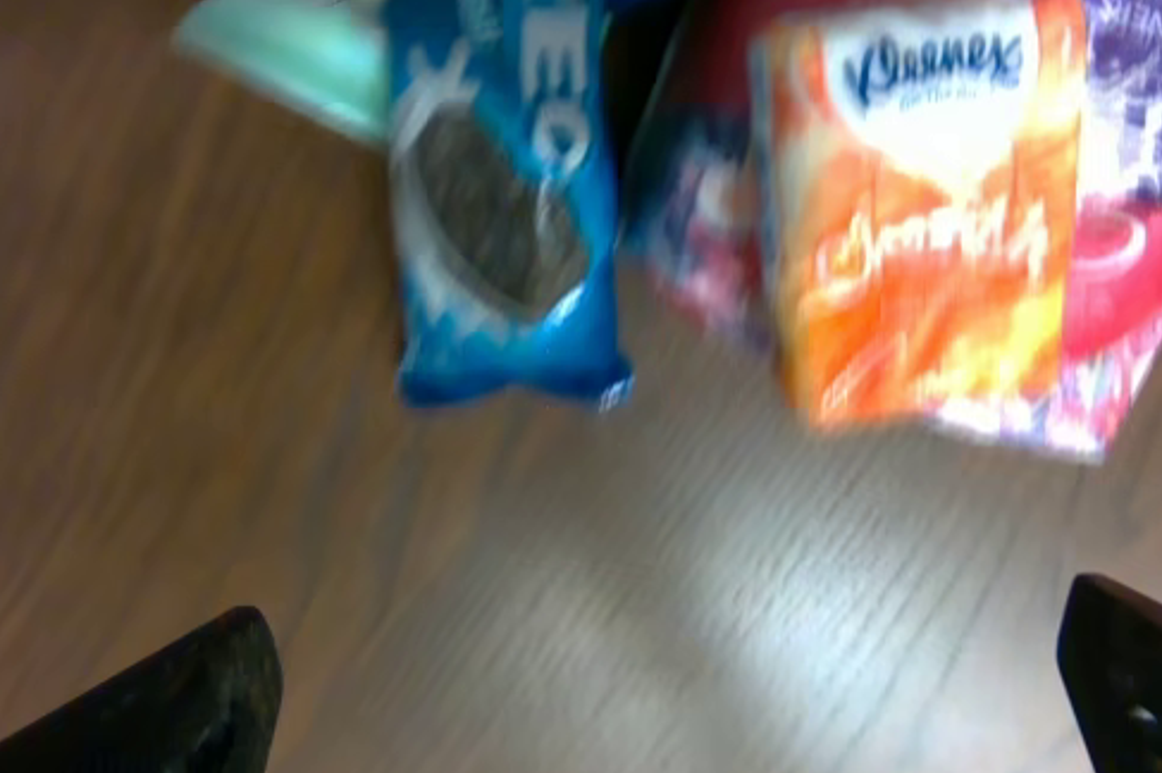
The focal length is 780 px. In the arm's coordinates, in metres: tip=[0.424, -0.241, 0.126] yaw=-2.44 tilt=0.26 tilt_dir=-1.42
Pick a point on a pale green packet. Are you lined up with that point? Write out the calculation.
Pale green packet: pixel (287, 32)
Where the gripper would land: (588, 403)
Offset right in the picture ≈ -0.065 m
Offset up in the picture ≈ 0.092 m
Picture right, in the arm's axes = (cos(yaw), sin(yaw)) = (cos(-2.44), sin(-2.44)) = (-0.764, -0.645)
Picture up, in the arm's axes = (-sin(yaw), cos(yaw)) = (0.645, -0.764)
Move = offset right · picture right + offset up · picture up = -0.065 · (-0.764, -0.645) + 0.092 · (0.645, -0.764) = (0.109, -0.028) m
New position = tip + move = (0.424, -0.241) + (0.109, -0.028) = (0.533, -0.269) m
Length of the move = √(0.109² + (-0.028)²) = 0.113 m
Lined up (within 0.02 m)? 0.113 ≥ 0.02, so no
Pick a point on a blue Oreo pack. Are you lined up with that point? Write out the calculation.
Blue Oreo pack: pixel (504, 215)
Where the gripper would land: (588, 403)
Offset right in the picture ≈ -0.019 m
Offset up in the picture ≈ 0.053 m
Picture right, in the arm's axes = (cos(yaw), sin(yaw)) = (cos(-2.44), sin(-2.44)) = (-0.764, -0.645)
Picture up, in the arm's axes = (-sin(yaw), cos(yaw)) = (0.645, -0.764)
Move = offset right · picture right + offset up · picture up = -0.019 · (-0.764, -0.645) + 0.053 · (0.645, -0.764) = (0.049, -0.028) m
New position = tip + move = (0.424, -0.241) + (0.049, -0.028) = (0.473, -0.269) m
Length of the move = √(0.049² + (-0.028)²) = 0.056 m
Lined up (within 0.02 m)? 0.056 ≥ 0.02, so no
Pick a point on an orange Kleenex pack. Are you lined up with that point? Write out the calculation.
Orange Kleenex pack: pixel (919, 101)
Where the gripper would land: (588, 403)
Offset right in the picture ≈ 0.050 m
Offset up in the picture ≈ 0.072 m
Picture right, in the arm's axes = (cos(yaw), sin(yaw)) = (cos(-2.44), sin(-2.44)) = (-0.764, -0.645)
Picture up, in the arm's axes = (-sin(yaw), cos(yaw)) = (0.645, -0.764)
Move = offset right · picture right + offset up · picture up = 0.050 · (-0.764, -0.645) + 0.072 · (0.645, -0.764) = (0.008, -0.087) m
New position = tip + move = (0.424, -0.241) + (0.008, -0.087) = (0.432, -0.328) m
Length of the move = √(0.008² + (-0.087)²) = 0.087 m
Lined up (within 0.02 m)? 0.087 ≥ 0.02, so no
